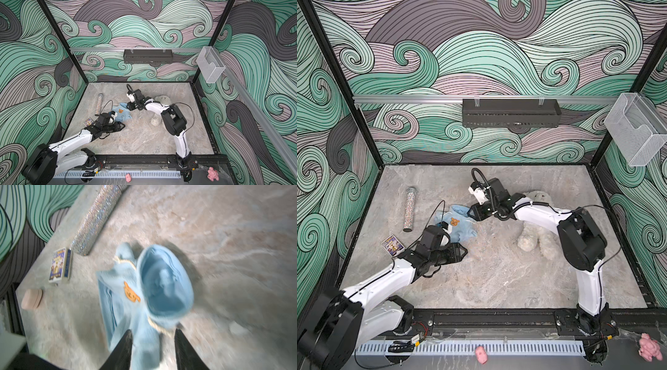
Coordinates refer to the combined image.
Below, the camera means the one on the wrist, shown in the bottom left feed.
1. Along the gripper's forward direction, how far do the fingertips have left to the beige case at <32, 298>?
18.4 cm
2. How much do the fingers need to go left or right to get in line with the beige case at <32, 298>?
left by 34.7 cm
